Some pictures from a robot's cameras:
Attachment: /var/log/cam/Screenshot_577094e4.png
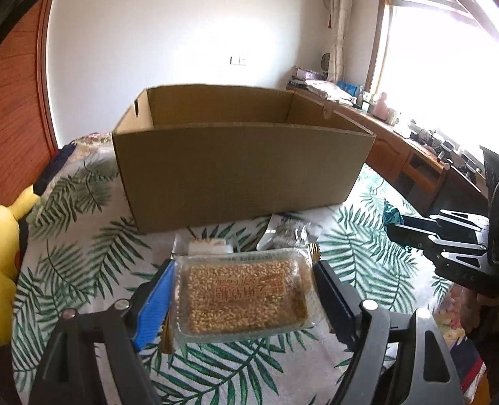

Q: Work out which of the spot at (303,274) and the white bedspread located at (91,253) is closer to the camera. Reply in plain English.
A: Comparing the spot at (303,274) and the white bedspread located at (91,253), the smaller distance from the camera belongs to the spot at (303,274).
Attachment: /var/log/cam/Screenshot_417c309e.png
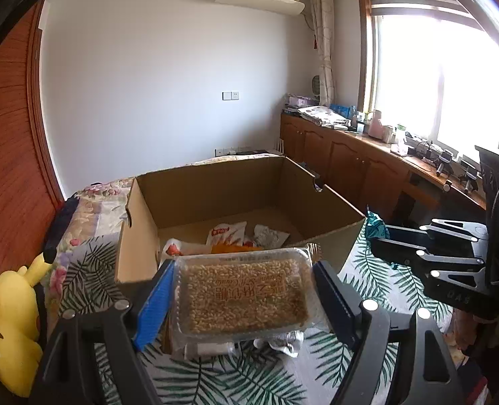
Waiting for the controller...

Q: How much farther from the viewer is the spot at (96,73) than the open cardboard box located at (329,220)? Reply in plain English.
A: The range offset of the spot at (96,73) beyond the open cardboard box located at (329,220) is 84.8 cm.
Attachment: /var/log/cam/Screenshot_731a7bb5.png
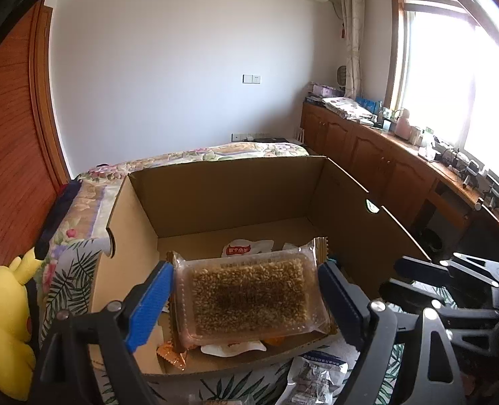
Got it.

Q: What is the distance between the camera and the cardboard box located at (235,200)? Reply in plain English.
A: Measured from the camera, the cardboard box located at (235,200) is 31.0 cm away.
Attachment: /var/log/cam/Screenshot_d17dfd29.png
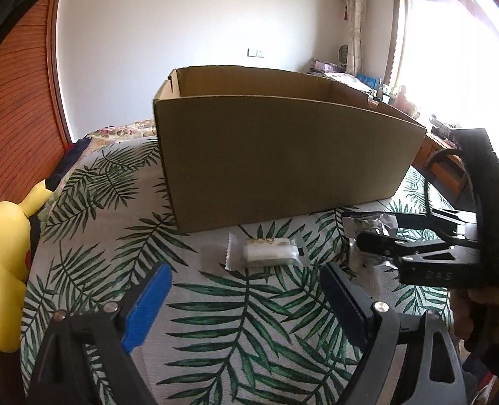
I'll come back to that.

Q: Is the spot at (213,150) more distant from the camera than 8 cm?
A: yes
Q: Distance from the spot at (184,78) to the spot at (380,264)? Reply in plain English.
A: The spot at (380,264) and the spot at (184,78) sit about 36.7 cm from each other.
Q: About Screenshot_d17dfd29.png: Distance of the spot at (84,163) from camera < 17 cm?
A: no
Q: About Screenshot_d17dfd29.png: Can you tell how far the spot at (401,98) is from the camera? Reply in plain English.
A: The range from the camera to the spot at (401,98) is 114.7 cm.
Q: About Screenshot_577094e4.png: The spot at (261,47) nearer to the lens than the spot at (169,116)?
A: no
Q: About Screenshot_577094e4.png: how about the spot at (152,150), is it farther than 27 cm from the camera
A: no
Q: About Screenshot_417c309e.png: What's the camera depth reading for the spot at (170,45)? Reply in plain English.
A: The depth of the spot at (170,45) is 134.3 cm.
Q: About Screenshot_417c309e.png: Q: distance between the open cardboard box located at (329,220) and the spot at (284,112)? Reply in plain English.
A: The actual distance between the open cardboard box located at (329,220) and the spot at (284,112) is close to 206.6 cm.
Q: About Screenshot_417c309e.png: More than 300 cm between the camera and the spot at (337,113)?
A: no
